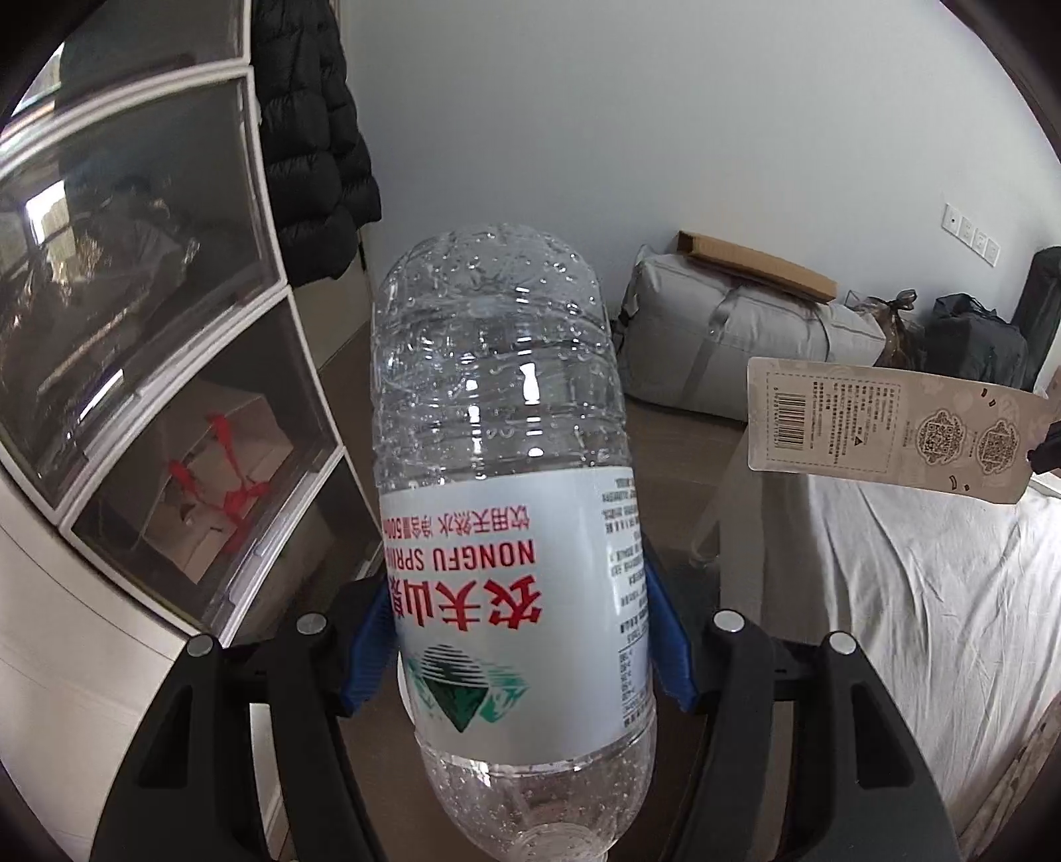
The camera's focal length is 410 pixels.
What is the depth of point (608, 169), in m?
0.921
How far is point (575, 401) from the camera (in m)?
0.080
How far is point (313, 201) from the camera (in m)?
0.653
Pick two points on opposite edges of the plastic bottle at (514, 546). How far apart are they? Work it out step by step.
True size ~ 5.4 cm
Edge pixels: (387, 563), (639, 531)
Size in the image = sqrt((639 - 387)**2 + (563 - 531)**2) = 254 px
